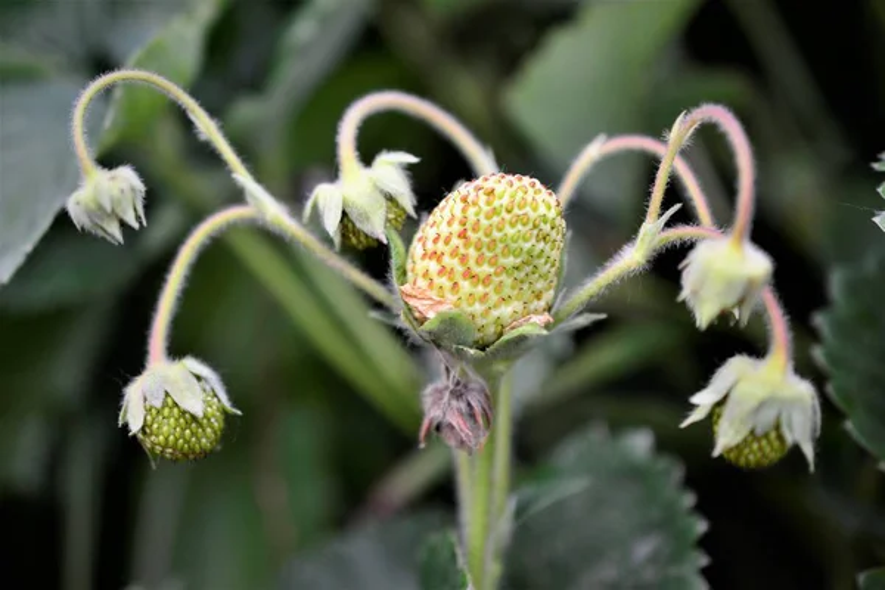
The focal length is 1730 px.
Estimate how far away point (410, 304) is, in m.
0.217
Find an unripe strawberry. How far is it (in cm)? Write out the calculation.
Pixel: (488, 254)
Edge pixels: (419, 320), (552, 192)
Apparent span = √((552 − 419)² + (320 − 192)²) = 185 px
Real span ≈ 2.3 cm
Depth = focal length × real span ÷ apparent span = 1730 × 2.3 ÷ 185 = 21.5 cm
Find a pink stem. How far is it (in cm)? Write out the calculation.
Pixel: (739, 161)
Edge pixels: (717, 105), (748, 233)
Apparent span = √((748 − 717)² + (233 − 105)²) = 132 px
Real span ≈ 1.5 cm
Depth = focal length × real span ÷ apparent span = 1730 × 1.5 ÷ 132 = 19.7 cm
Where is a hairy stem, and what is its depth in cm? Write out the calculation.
Pixel: (233, 164)
Edge pixels: (95, 81), (396, 303)
Apparent span = √((396 − 95)² + (303 − 81)²) = 374 px
Real span ≈ 4.9 cm
Depth = focal length × real span ÷ apparent span = 1730 × 4.9 ÷ 374 = 22.7 cm
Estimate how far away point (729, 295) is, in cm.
19.6
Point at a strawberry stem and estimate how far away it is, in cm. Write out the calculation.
Pixel: (416, 112)
Edge pixels: (342, 117), (487, 149)
Apparent span = √((487 − 342)² + (149 − 117)²) = 148 px
Real span ≈ 2.0 cm
Depth = focal length × real span ÷ apparent span = 1730 × 2.0 ÷ 148 = 23.4 cm
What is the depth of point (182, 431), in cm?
22.1
